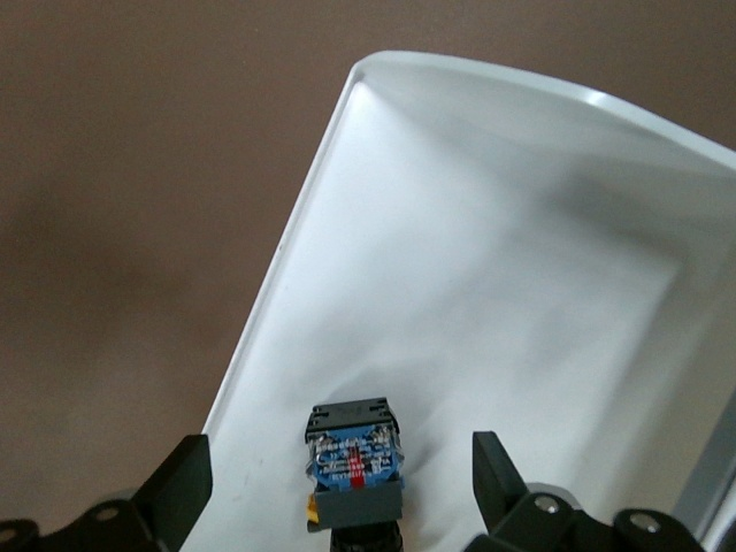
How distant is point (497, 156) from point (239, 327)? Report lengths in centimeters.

Approx. 29.1 centimeters.

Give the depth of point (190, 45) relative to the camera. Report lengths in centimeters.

Approx. 37.5 centimeters.

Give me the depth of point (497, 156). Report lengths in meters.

Approx. 0.184 meters.

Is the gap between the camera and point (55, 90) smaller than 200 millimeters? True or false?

False.

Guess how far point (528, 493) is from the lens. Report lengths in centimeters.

Approx. 11.1 centimeters.

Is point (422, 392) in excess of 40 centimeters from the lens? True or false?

False.

